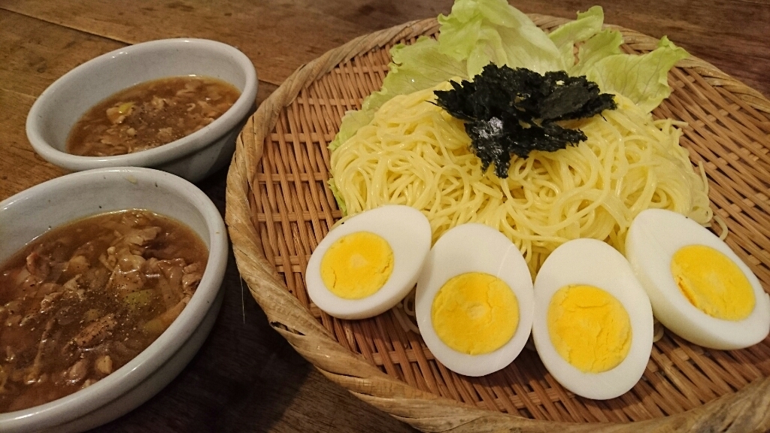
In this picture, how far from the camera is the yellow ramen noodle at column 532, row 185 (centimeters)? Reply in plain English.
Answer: The range from the camera to the yellow ramen noodle at column 532, row 185 is 24.0 centimeters.
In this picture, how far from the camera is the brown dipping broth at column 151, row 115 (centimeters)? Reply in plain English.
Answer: The range from the camera to the brown dipping broth at column 151, row 115 is 28.5 centimeters.
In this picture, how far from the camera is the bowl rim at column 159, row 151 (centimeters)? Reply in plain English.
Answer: The range from the camera to the bowl rim at column 159, row 151 is 23.9 centimeters.
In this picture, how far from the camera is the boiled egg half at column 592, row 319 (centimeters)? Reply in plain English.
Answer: The range from the camera to the boiled egg half at column 592, row 319 is 19.6 centimeters.
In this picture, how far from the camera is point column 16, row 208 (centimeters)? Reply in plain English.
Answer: The range from the camera to point column 16, row 208 is 22.1 centimeters.
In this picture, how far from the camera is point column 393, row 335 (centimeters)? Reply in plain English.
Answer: The range from the camera to point column 393, row 335 is 20.8 centimeters.
